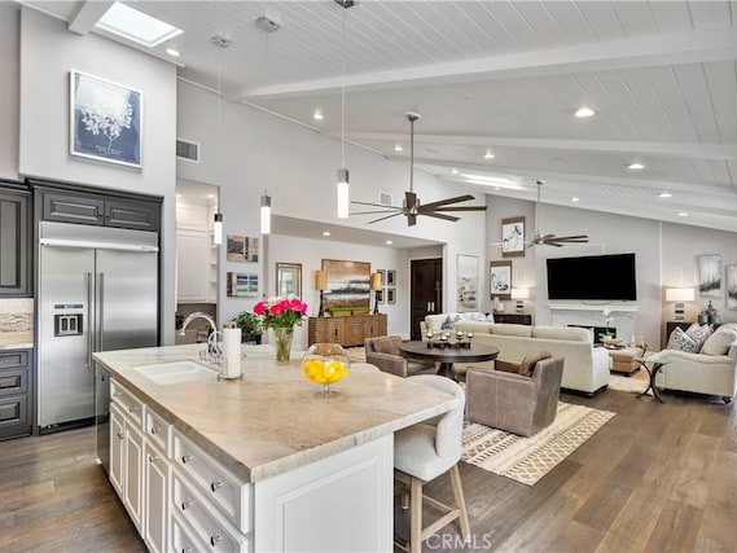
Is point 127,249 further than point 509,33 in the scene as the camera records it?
Yes

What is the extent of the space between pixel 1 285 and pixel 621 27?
5.45 m

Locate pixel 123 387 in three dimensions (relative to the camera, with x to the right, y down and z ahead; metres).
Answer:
(-1.44, 0.65, 2.34)

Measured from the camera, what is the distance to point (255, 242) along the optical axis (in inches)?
232

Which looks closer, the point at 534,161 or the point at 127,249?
the point at 127,249

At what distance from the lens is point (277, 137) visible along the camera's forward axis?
6.32 m

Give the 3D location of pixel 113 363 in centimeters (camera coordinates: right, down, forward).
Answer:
(-169, 57, 264)

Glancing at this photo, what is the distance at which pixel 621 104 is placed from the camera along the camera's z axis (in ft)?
12.0

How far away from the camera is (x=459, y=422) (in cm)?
207

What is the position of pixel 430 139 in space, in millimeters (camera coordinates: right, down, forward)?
(880, -1959, 5900)

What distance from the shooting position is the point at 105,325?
13.5 ft

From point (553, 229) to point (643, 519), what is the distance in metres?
8.74

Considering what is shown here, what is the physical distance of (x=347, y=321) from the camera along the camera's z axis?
9253mm

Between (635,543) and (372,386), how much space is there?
1775 mm

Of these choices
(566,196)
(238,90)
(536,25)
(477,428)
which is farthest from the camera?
(566,196)

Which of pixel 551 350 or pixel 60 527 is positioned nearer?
pixel 60 527

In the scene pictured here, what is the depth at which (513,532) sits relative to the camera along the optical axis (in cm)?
243

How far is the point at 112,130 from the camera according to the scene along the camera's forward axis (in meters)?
4.05

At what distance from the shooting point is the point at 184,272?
6.03 metres

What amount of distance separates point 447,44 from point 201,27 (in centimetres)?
219

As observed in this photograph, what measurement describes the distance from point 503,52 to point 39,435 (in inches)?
208

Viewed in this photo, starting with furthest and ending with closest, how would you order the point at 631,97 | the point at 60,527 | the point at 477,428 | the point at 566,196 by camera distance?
1. the point at 566,196
2. the point at 477,428
3. the point at 631,97
4. the point at 60,527

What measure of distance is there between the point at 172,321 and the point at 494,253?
9.02 meters
